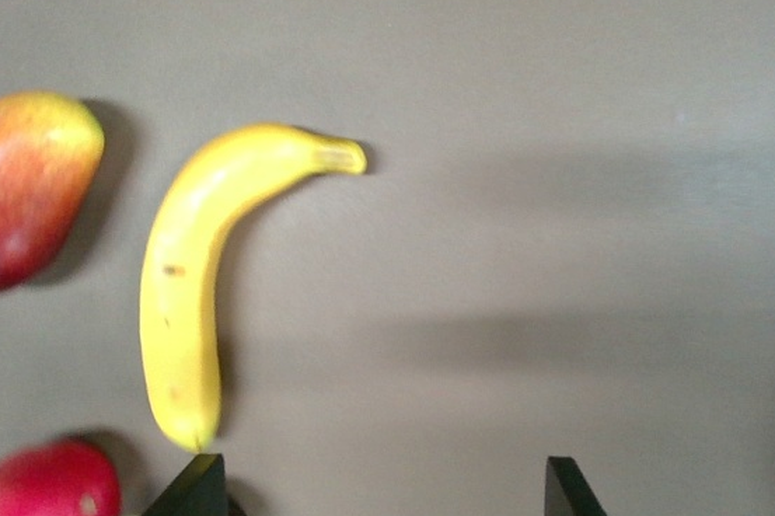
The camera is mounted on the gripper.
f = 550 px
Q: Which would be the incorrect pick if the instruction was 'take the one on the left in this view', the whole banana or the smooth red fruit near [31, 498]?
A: The whole banana.
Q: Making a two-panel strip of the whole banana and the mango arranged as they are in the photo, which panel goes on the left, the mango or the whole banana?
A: The mango.
